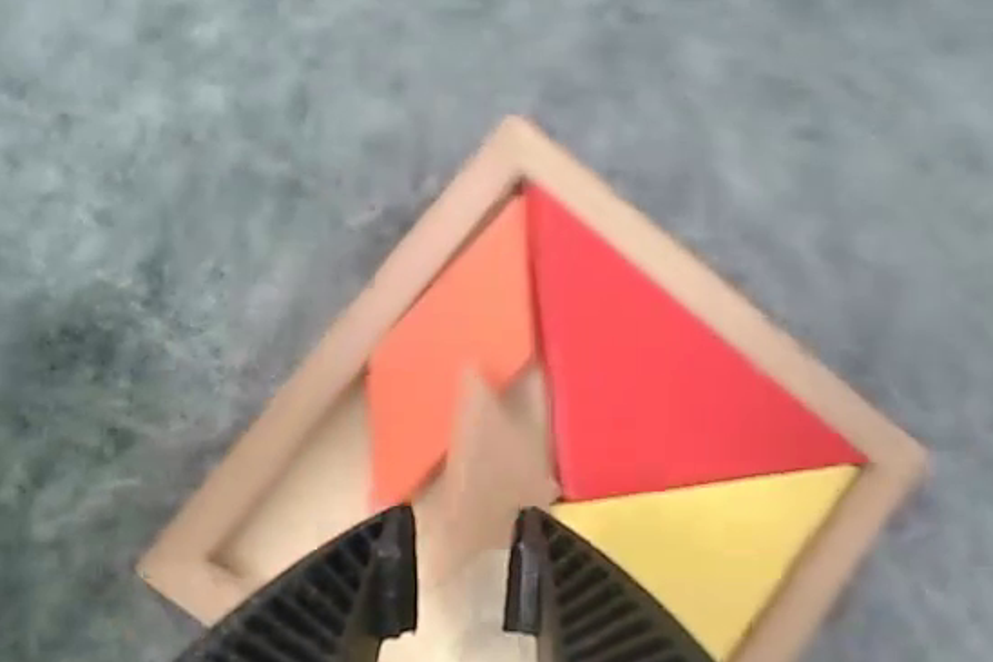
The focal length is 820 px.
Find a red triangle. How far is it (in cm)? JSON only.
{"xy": [662, 408], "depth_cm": 17.8}
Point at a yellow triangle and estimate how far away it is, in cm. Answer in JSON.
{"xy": [709, 548], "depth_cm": 17.7}
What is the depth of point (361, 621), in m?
0.11
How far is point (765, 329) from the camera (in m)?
0.18
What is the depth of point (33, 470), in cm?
17.0
